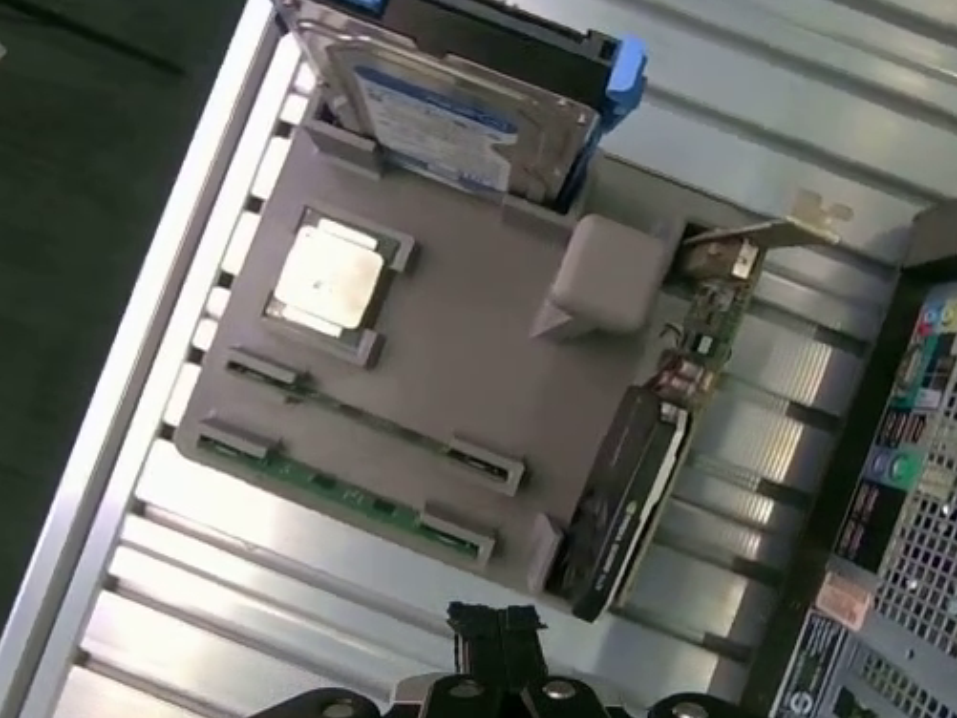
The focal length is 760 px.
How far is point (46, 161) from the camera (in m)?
1.251
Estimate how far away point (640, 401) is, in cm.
30.3
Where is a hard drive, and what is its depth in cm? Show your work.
Location: (478, 94)
Edge pixels: (275, 5), (601, 136)
Apparent size = sqrt((601 - 275)^2 + (136 - 5)^2) = 351 px
True size: about 10.7 cm
Distance from the camera = focal length * true size / apparent size = 760 * 10.7 / 351 = 23.2 cm
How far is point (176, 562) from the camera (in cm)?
36.8
